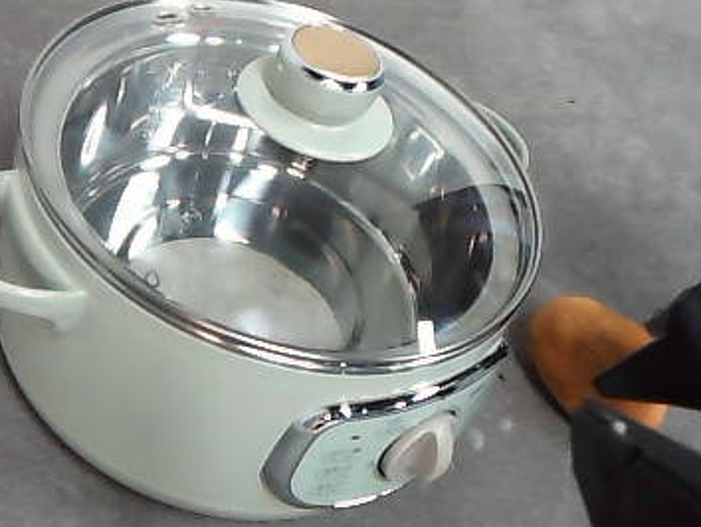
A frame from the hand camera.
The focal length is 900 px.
Moving straight at a fixed speed, which of the lid or the pot handle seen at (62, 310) would take the camera fewer seconds to touch? Return JSON. -> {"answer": "the pot handle"}
To swap the pot handle and the lid, which way should someone at the camera slide the pot handle, right or left? Return JSON. -> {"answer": "right"}
If this image were rotated a full 360 degrees, on which side of the pot handle would the lid be, right or left? Return JSON. -> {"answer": "right"}
